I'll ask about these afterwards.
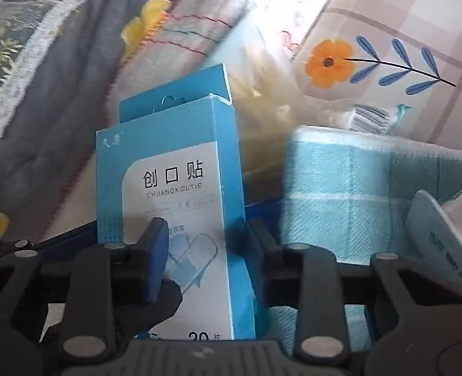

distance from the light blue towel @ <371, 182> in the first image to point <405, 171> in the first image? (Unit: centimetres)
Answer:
2.6 cm.
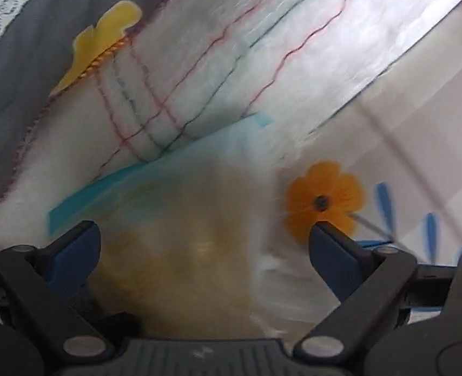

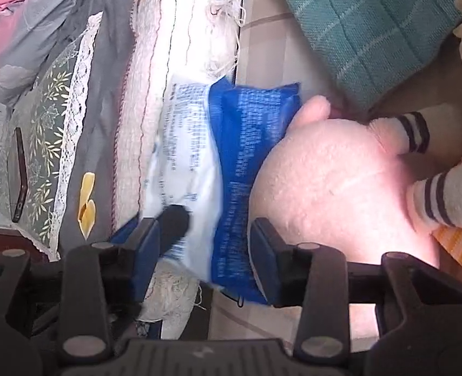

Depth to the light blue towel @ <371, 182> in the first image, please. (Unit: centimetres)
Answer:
18.3 cm.
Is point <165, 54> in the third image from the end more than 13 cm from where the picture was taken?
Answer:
Yes.
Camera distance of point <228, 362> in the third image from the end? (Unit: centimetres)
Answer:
5.9 cm.
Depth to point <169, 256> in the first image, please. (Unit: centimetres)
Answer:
14.2 cm.
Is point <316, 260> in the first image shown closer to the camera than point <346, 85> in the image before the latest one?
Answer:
Yes.
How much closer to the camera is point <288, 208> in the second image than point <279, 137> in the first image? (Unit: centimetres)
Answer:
3.9 cm.
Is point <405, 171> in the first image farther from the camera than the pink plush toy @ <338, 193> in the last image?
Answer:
Yes.
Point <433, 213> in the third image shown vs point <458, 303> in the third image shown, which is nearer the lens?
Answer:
Point <458, 303> in the third image shown.
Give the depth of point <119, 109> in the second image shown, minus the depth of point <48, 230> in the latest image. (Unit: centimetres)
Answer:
-32.5 cm.
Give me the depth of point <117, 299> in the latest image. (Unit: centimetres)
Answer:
9.6 cm.
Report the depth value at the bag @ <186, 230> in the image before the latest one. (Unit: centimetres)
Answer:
15.2 cm.
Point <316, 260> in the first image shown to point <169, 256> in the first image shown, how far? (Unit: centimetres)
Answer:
6.5 cm.
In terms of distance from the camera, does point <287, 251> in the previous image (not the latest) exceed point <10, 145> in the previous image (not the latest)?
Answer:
No.
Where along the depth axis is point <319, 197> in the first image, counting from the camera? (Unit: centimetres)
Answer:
17.4 cm.
